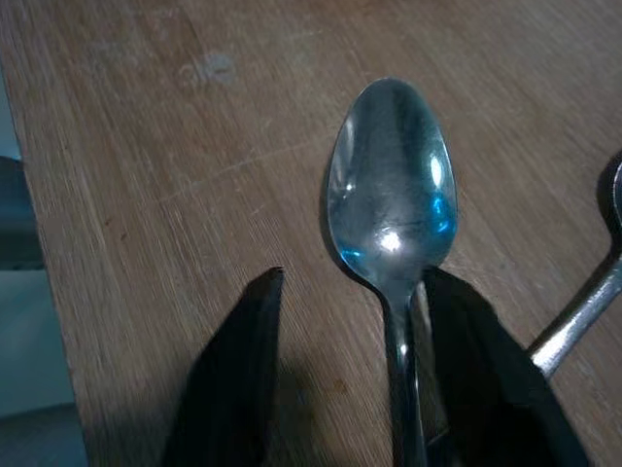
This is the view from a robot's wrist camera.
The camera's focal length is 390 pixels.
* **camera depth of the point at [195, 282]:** 132mm
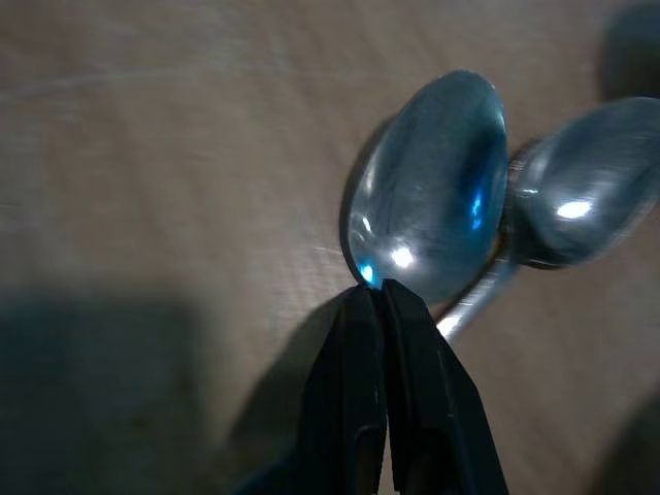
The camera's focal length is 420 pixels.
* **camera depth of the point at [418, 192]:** 112mm
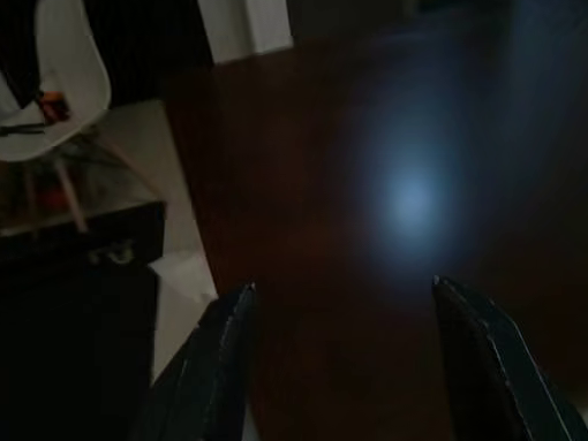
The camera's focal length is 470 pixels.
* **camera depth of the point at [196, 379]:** 76mm
